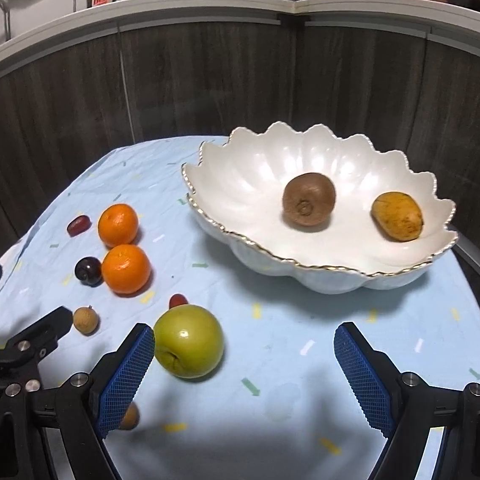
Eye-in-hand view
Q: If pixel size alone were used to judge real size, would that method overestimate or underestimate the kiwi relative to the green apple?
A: Underestimate.
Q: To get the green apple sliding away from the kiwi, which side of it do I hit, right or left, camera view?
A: Right.
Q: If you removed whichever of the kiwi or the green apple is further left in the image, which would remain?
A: The kiwi.
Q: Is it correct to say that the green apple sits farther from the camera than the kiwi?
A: No.
